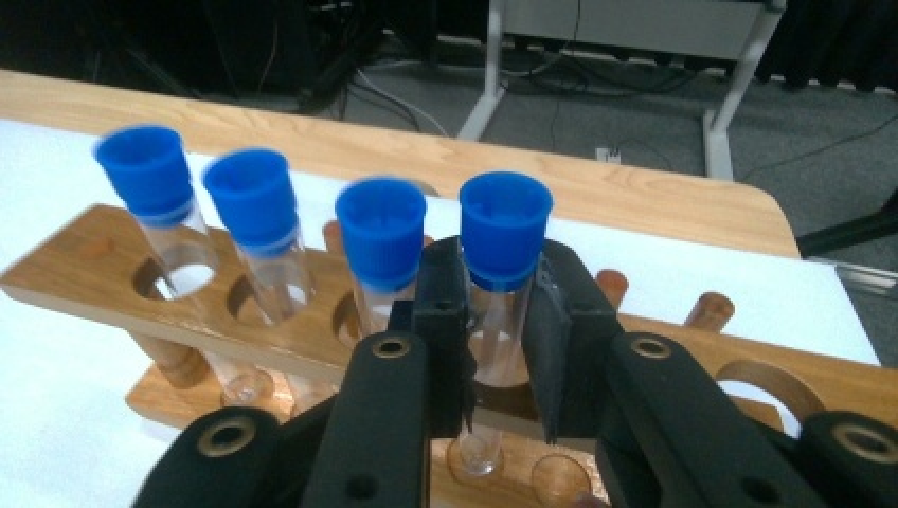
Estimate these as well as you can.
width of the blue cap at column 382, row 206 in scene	1.2 centimetres.
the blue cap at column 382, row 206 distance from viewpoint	7.3 centimetres.
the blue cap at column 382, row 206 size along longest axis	1.9 centimetres.
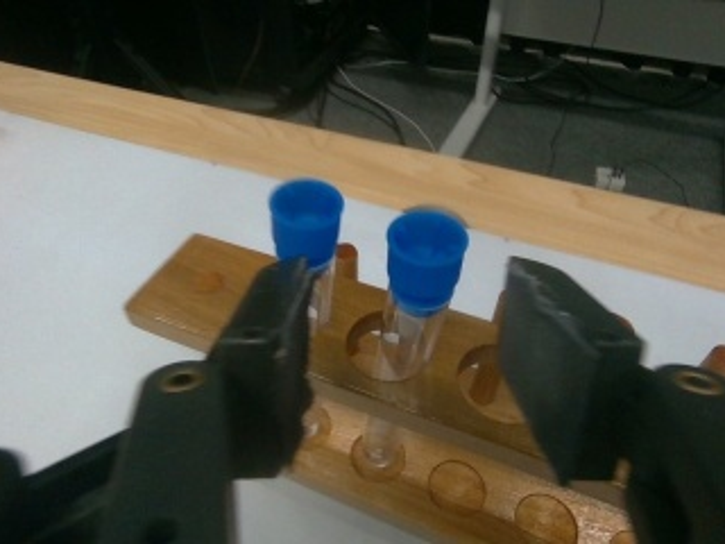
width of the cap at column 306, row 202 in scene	1.4 centimetres.
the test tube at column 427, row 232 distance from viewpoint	10.1 centimetres.
